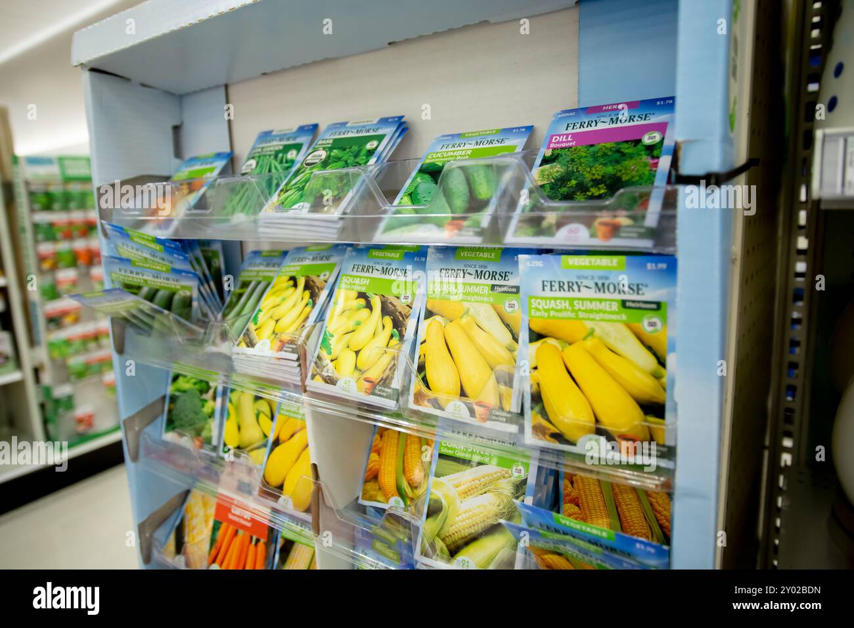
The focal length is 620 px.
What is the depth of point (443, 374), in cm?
39.8
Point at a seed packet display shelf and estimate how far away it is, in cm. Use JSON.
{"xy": [391, 223], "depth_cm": 40.5}
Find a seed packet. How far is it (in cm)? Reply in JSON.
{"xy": [600, 354], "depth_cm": 34.5}
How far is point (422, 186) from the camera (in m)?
0.427
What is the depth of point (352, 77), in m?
0.534
